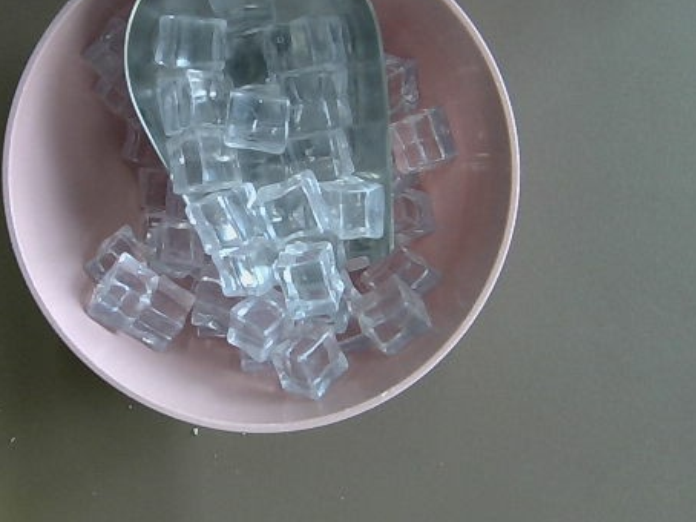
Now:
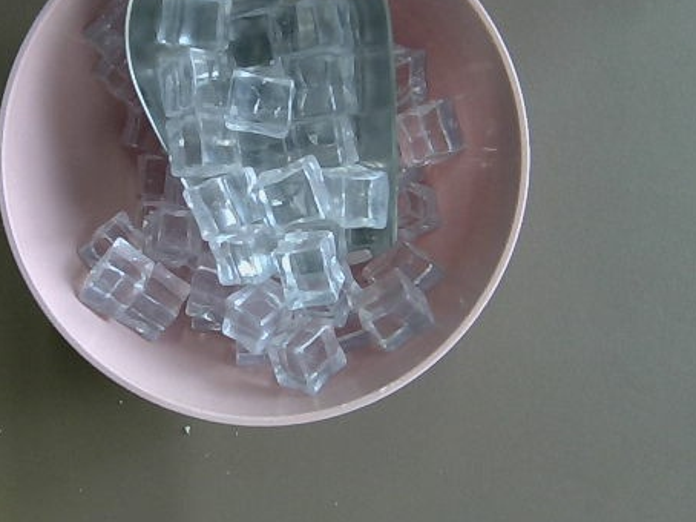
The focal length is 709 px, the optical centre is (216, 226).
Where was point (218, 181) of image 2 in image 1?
[219, 198]
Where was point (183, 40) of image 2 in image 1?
[180, 62]
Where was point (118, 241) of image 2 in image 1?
[123, 256]
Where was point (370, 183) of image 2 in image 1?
[366, 195]
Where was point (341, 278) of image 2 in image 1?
[340, 287]
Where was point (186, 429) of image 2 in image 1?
[194, 431]
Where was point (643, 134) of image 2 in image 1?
[631, 131]
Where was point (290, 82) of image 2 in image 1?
[286, 100]
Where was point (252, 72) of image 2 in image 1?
[248, 91]
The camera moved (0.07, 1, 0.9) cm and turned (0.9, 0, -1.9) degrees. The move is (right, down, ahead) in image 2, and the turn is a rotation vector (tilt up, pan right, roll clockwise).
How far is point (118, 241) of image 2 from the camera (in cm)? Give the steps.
In image 1: (123, 256)
Lens distortion: small
Without the rotation = (123, 256) rotated by (-0.9, 0, 1.9) degrees = (122, 264)
Shift in y = 264 - 241 = 23 px
Pixels from centre = 264 - 226 = 38 px
Depth = (focal length · move down - pixels from centre · move ahead) / shift = (709 · 1 - 38 · 0.9) / 23 = (709 - 34.2) / 23 = 674.8 / 23 = 29.3 cm
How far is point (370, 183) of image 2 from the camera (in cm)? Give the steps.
In image 1: (366, 195)
Lens distortion: small
Without the rotation = (366, 195) rotated by (-0.9, 0, 1.9) degrees = (367, 211)
Shift in y = 211 - 183 = 28 px
Pixels from centre = 211 - 226 = -15 px
Depth = (focal length · move down - pixels from centre · move ahead) / shift = (709 · 1 - (-15) · 0.9) / 28 = (709 - (-13.5)) / 28 = 722.5 / 28 = 25.8 cm
